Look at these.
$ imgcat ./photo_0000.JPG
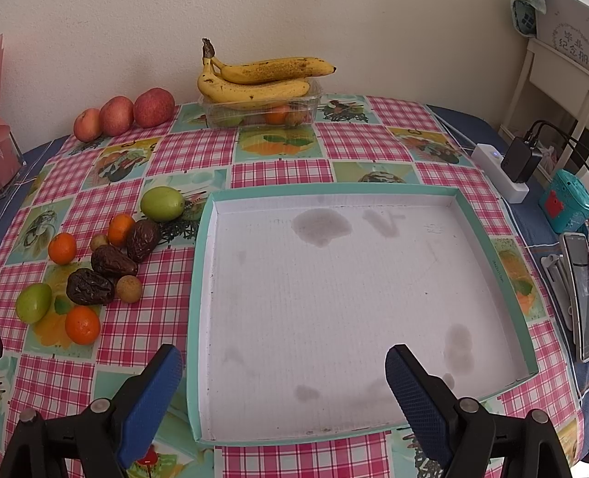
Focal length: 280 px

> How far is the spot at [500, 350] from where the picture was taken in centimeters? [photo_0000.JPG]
20.3 cm.
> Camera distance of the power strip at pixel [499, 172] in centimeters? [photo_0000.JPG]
35.0 cm.
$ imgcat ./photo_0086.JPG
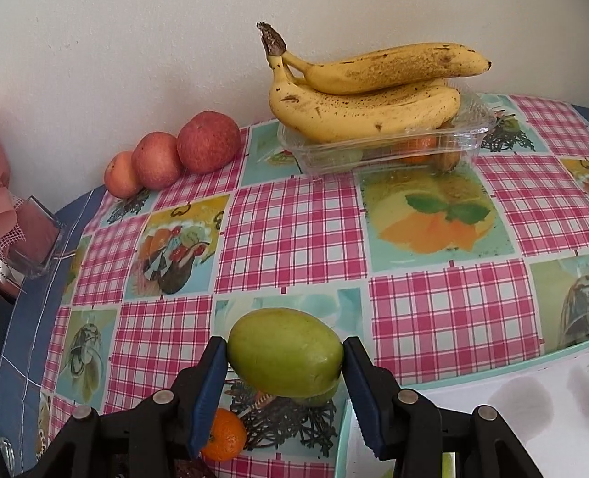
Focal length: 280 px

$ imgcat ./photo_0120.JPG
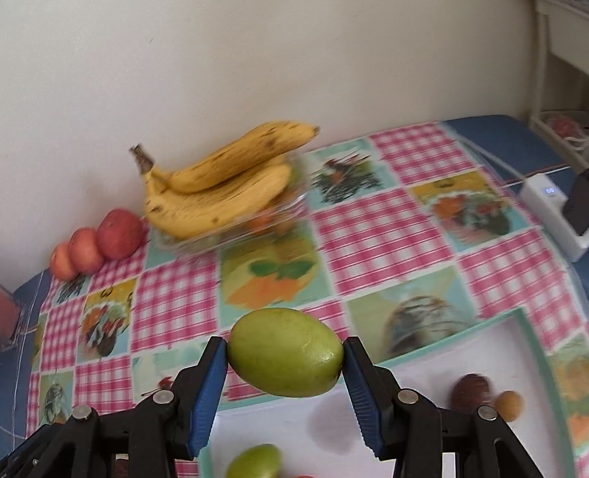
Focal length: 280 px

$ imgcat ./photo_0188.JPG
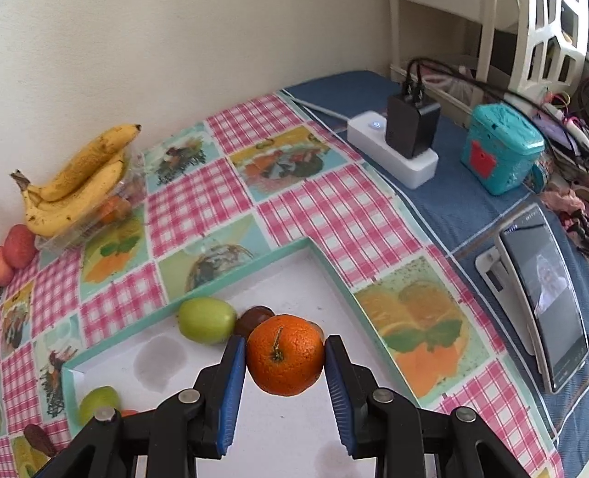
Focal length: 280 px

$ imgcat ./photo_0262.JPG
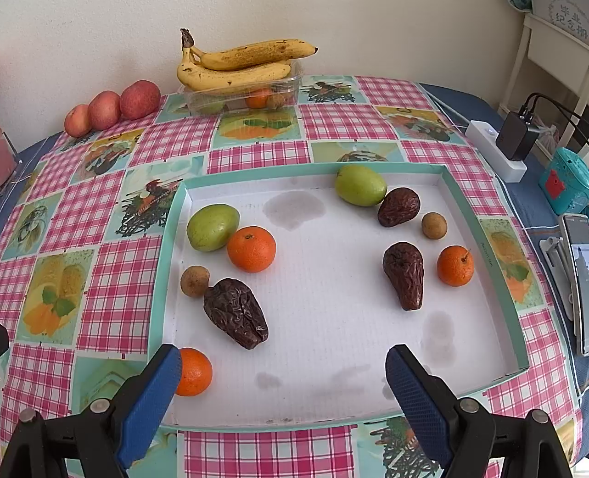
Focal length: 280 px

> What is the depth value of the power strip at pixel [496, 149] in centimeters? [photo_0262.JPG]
32.2 cm.
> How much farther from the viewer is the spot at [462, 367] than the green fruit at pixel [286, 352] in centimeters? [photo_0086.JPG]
4.1 cm.
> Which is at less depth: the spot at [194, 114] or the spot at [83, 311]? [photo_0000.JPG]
The spot at [83, 311].
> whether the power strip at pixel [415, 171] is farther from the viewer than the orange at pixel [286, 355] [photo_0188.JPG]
Yes.
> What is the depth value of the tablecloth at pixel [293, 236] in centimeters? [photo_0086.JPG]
22.9 cm.
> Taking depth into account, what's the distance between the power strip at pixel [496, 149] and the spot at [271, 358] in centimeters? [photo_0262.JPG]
41.0 cm.
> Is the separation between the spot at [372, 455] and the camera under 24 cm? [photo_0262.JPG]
Yes.
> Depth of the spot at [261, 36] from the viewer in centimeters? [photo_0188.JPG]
37.5 cm.
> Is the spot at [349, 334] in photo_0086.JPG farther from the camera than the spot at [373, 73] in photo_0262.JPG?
No.
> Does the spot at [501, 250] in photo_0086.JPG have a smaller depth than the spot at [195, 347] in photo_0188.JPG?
Yes.
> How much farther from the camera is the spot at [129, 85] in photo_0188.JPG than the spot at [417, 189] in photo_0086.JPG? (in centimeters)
11.2 cm.
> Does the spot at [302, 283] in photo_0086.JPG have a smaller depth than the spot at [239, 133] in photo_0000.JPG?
Yes.
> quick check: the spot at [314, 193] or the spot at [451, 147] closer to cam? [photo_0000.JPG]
The spot at [314, 193].
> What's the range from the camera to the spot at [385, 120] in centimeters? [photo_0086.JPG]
19.5 cm.
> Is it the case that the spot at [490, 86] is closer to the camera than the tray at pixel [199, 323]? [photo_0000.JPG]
No.
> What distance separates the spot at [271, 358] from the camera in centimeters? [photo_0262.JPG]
19.4 cm.
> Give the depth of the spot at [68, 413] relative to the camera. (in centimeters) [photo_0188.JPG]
16.7 cm.
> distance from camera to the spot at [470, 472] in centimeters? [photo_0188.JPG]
3.8 cm.
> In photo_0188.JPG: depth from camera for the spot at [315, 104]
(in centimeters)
40.7 cm.
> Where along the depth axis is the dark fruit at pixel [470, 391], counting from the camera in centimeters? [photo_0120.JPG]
15.0 cm.
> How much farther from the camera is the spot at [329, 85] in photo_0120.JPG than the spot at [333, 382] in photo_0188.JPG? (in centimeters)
26.2 cm.
